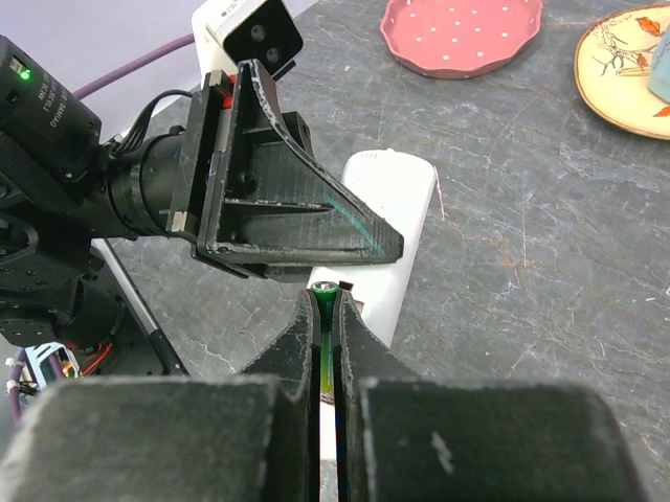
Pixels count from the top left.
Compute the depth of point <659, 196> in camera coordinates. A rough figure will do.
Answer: about 39 cm
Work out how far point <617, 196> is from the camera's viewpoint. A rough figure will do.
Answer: about 40 cm
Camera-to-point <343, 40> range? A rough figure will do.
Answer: about 57 cm
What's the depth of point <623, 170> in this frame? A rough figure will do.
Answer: about 41 cm
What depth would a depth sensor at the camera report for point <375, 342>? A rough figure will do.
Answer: about 10 cm
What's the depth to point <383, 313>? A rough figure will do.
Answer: about 18 cm
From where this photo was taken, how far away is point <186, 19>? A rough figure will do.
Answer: about 58 cm
